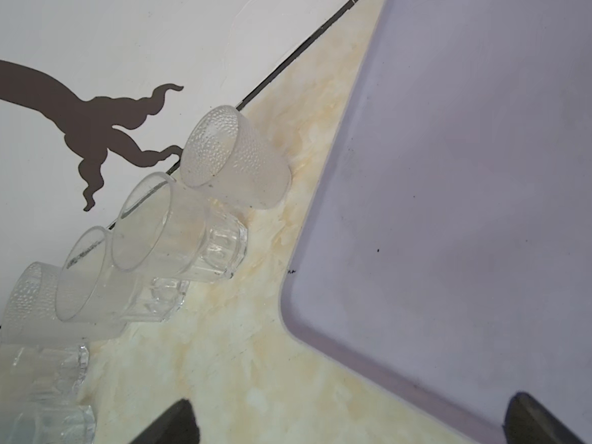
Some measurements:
| sensor-to-spot at (423, 406) distance | 20 centimetres |
| the spot at (432, 272) range from camera | 22 centimetres |
| the spot at (555, 260) camera depth | 17 centimetres |
| depth of the spot at (300, 44) | 44 centimetres |
| the spot at (109, 184) camera depth | 56 centimetres |
